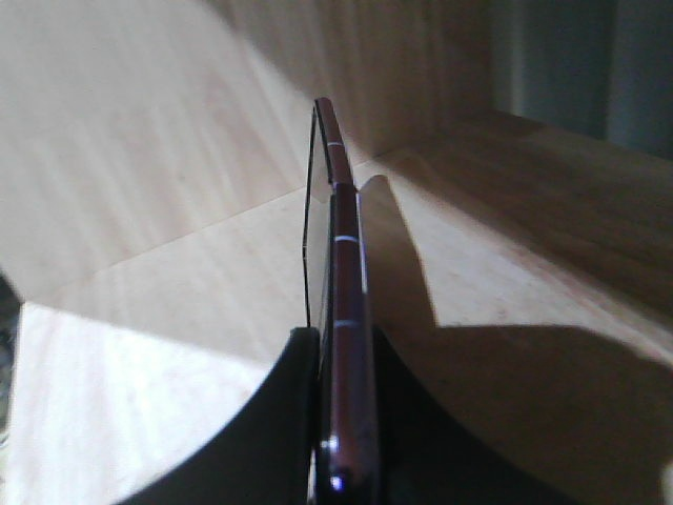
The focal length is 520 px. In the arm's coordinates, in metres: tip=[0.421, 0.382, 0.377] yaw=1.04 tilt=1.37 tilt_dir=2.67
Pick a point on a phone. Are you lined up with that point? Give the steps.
Phone: at (346, 317)
Where the gripper would land if it went straight down: (338, 366)
Error right in the image ≈ 0.008 m
Error up in the image ≈ -0.016 m (measured in the arm's xy plane; from this camera angle, the point appears above the landing spot)
Image right, in the arm's axes = (cos(yaw), sin(yaw)) = (cos(1.04), sin(1.04)) = (0.506, 0.862)
Image up, in the arm's axes = (-sin(yaw), cos(yaw)) = (-0.862, 0.506)
Move = error right × image right + error up × image up = 0.008 × (0.506, 0.862) + (-0.016) × (-0.862, 0.506) = (0.018, -0.001) m
Goal = tip + move = (0.421, 0.382) + (0.018, -0.001) = (0.439, 0.381) m
Length of the move = √(0.018² + (-0.001)²) = 0.018 m
Lined up (within 0.02 m)? 0.018 < 0.02, so yes
